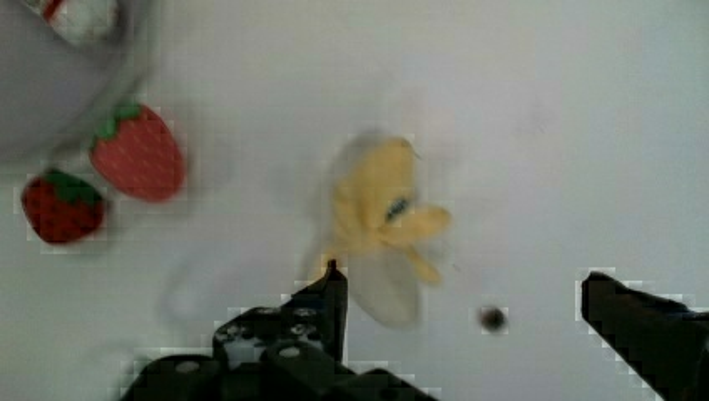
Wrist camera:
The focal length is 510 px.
Report the depth value at pixel <189, 121>. -> 34.7 cm
Between pixel <596, 166> and pixel <189, 121>, how far is it? -> 26.2 cm
Tell me the distance from the camera to pixel <596, 166>. -> 31.6 cm
What distance is pixel <213, 151> from the camera at? -> 34.1 cm
